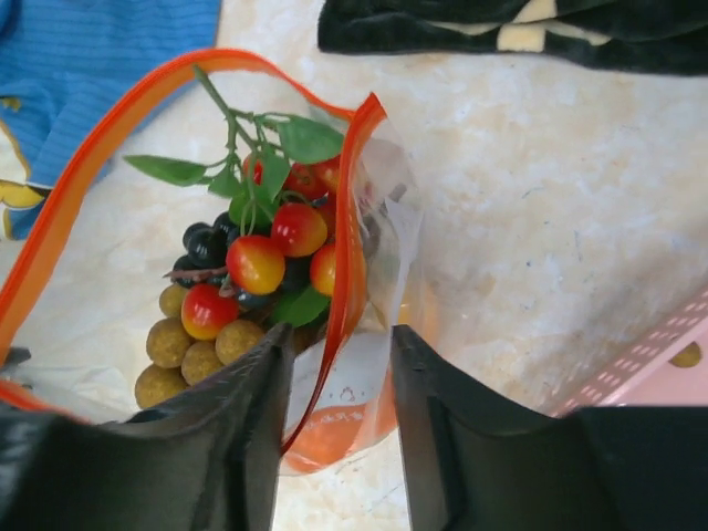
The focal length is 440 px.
Relative to the camera, the spot at 559,246 sits at a depth of 33.9cm.
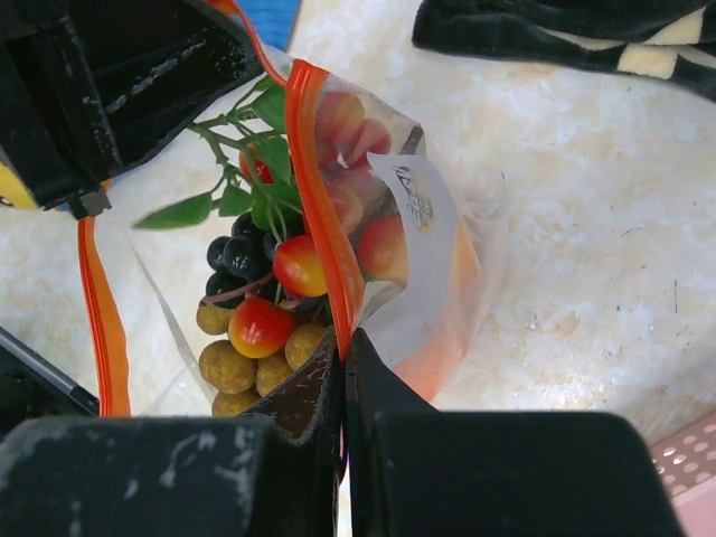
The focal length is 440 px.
Relative to the camera, the spot at 26,266 sits at a depth of 47.0cm.
